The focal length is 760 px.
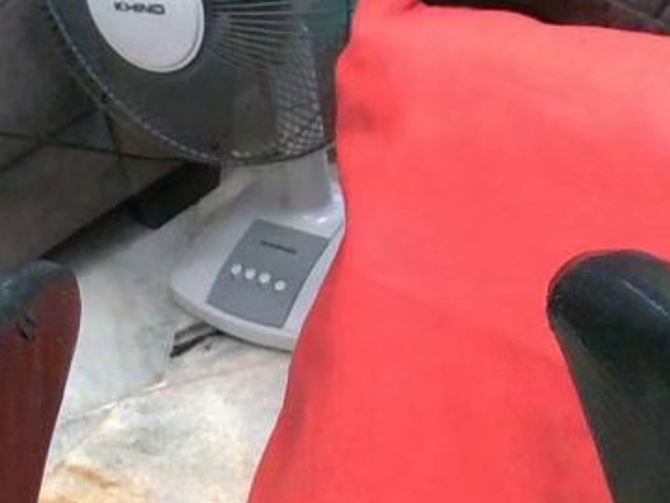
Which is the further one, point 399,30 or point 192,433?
point 192,433

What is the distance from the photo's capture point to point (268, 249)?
2.684 ft

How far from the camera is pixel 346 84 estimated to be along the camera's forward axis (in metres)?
0.326

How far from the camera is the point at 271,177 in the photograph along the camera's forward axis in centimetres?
85.7

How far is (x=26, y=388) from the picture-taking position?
7.8cm

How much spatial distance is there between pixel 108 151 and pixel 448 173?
23.26 inches

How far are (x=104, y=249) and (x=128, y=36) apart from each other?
0.442 m

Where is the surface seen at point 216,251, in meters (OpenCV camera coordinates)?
(-0.134, -0.001, 0.835)

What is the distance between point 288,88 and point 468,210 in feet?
1.091

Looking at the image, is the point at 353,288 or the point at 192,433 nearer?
the point at 353,288

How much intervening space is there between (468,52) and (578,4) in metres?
0.047

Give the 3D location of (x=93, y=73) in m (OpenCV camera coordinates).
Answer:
(-0.200, -0.148, 0.602)

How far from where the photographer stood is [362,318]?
296 mm

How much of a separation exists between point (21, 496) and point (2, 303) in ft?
0.069

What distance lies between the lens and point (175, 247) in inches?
35.89

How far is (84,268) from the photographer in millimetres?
899

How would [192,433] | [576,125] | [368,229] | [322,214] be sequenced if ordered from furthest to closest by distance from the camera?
[322,214], [192,433], [368,229], [576,125]

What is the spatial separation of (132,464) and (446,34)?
0.552 metres

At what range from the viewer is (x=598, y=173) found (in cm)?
24.6

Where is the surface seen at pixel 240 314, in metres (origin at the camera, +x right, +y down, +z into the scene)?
(-0.100, 0.065, 0.780)

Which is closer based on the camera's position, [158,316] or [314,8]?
[314,8]

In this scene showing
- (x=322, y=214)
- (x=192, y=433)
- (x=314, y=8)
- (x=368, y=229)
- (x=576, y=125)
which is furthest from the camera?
(x=322, y=214)

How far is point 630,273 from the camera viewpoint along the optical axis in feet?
0.297
